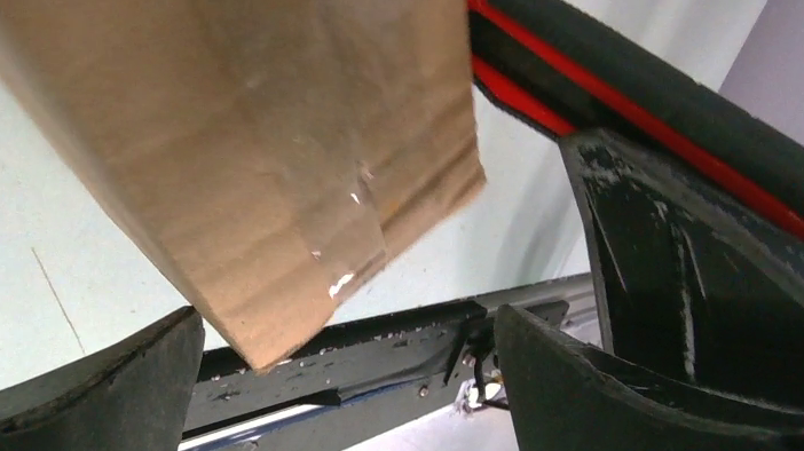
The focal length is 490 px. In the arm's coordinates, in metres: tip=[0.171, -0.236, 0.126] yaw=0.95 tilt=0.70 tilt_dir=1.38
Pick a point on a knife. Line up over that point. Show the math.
Knife: pixel (647, 92)
Going straight down, the gripper lands at: (191, 176)
Offset right in the picture ≈ 0.064 m
Offset up in the picture ≈ 0.065 m
Picture right, in the arm's axes = (cos(yaw), sin(yaw)) = (cos(0.95), sin(0.95)) = (0.582, 0.813)
Picture up, in the arm's axes = (-sin(yaw), cos(yaw)) = (-0.813, 0.582)
Move = offset right · picture right + offset up · picture up = 0.064 · (0.582, 0.813) + 0.065 · (-0.813, 0.582) = (-0.016, 0.090) m
Target = tip + move = (0.171, -0.236) + (-0.016, 0.090) = (0.155, -0.146) m
Distance to move = √((-0.016)² + 0.090²) = 0.091 m
Lined up before the move (within 0.02 m)? 0.091 ≥ 0.02, so no
